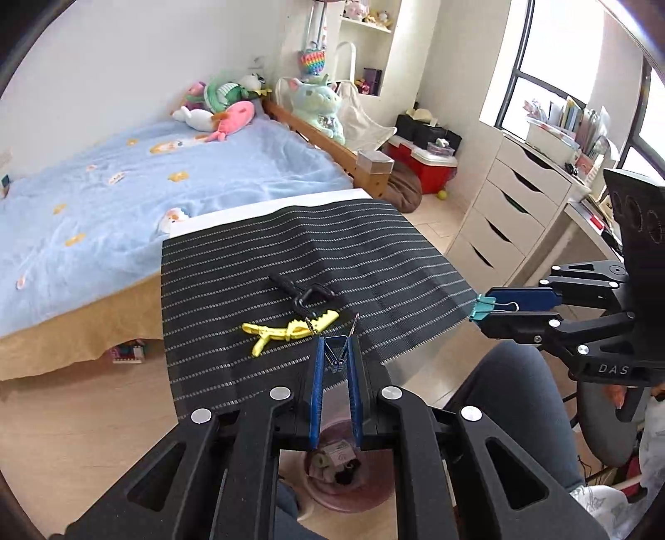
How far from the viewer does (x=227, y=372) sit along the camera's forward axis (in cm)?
23.1

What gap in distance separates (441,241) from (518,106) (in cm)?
121.2

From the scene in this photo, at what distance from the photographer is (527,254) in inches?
30.52

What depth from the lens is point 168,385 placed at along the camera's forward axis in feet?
2.007

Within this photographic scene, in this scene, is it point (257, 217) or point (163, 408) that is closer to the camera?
point (257, 217)

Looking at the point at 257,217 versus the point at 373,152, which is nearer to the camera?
the point at 257,217

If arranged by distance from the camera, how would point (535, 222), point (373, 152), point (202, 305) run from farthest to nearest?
point (535, 222) → point (373, 152) → point (202, 305)

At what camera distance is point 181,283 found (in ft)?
0.962

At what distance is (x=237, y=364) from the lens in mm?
239

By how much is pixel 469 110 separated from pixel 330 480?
1.991 metres

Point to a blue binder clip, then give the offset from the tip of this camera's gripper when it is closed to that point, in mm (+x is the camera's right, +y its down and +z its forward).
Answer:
(335, 353), offset (0, 3, 1)

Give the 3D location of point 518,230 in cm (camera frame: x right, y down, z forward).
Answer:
(70.3, -19.8, 78.5)

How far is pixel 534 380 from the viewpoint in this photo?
0.794ft

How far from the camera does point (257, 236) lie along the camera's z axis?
0.373 m

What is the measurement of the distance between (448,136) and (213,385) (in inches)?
70.70

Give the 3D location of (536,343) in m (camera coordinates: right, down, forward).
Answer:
(0.117, 0.036, 0.112)

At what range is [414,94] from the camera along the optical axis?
1365mm

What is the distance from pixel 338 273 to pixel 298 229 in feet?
0.336
